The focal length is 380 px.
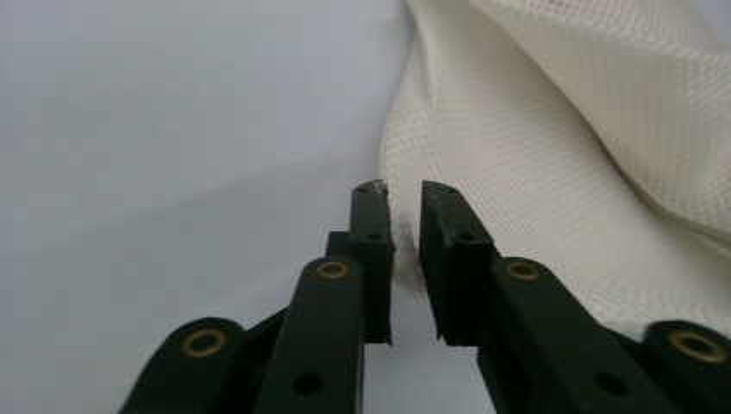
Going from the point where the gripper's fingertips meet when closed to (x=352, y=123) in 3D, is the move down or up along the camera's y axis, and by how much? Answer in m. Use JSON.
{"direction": "up", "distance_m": 0.039}

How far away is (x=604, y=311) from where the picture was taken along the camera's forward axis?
14.9 cm

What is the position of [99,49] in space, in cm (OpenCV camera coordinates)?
(-10.4, -6.2, 14.4)

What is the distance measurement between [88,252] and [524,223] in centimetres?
16.8

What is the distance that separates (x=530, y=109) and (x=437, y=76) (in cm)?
5.4

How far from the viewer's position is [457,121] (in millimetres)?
171

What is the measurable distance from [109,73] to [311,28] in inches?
3.45

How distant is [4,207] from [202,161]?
6.0cm

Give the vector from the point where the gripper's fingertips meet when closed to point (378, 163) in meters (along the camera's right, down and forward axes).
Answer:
(-0.004, -0.021, 0.049)

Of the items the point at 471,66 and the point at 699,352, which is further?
the point at 471,66

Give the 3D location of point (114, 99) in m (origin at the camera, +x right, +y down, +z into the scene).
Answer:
(-0.094, -0.041, 0.139)

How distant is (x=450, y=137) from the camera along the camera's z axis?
0.165 m

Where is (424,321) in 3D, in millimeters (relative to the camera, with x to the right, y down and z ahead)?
(23, 44, 145)

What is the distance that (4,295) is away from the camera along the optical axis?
0.111m

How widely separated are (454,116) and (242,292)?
0.384ft

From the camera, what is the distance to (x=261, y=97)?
0.158 m

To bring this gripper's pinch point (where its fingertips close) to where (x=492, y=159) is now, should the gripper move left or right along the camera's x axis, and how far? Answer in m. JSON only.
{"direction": "right", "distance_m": 0.048}

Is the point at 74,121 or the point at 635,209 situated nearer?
the point at 74,121

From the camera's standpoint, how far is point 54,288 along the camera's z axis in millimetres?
116

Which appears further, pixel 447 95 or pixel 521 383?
pixel 447 95

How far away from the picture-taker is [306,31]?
177 millimetres

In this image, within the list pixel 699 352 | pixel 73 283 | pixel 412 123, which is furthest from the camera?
pixel 412 123

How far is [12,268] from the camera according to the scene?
114 mm

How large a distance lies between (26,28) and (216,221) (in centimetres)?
10.1

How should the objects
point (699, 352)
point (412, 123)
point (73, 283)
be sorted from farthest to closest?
point (412, 123) > point (73, 283) > point (699, 352)

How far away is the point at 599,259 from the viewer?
17.4 cm

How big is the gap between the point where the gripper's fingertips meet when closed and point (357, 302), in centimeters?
5.1
